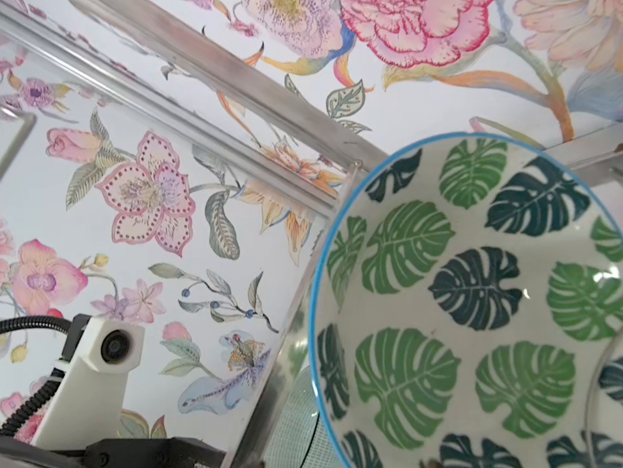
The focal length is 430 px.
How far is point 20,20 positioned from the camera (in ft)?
2.06

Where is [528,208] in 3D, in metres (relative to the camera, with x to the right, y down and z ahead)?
(0.084, -0.009, 0.160)

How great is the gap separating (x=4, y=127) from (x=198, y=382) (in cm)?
44.3

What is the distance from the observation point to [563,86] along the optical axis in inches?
11.71

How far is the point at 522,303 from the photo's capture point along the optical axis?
177mm

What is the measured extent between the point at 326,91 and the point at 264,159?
26.3 cm

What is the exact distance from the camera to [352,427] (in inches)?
5.01

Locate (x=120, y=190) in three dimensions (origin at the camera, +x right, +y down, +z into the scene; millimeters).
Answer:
(-289, -62, 672)

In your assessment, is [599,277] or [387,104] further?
[387,104]

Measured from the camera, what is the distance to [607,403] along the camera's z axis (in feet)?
0.47

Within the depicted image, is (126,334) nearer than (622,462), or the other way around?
(622,462)

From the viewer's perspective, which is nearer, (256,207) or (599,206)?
(599,206)

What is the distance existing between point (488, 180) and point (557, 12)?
0.17 m

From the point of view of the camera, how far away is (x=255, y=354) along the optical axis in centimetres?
70.7

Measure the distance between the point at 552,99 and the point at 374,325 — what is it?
247mm

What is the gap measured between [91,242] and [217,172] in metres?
0.21

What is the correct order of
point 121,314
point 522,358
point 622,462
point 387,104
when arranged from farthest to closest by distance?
1. point 121,314
2. point 387,104
3. point 522,358
4. point 622,462

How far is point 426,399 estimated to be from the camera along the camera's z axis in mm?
166

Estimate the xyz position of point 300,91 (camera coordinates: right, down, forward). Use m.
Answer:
(-0.011, -0.150, 0.488)

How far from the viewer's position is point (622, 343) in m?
0.14

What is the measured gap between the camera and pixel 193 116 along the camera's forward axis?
681mm

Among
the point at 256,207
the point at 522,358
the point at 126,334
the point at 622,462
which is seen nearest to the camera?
the point at 622,462

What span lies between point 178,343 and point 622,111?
621 mm
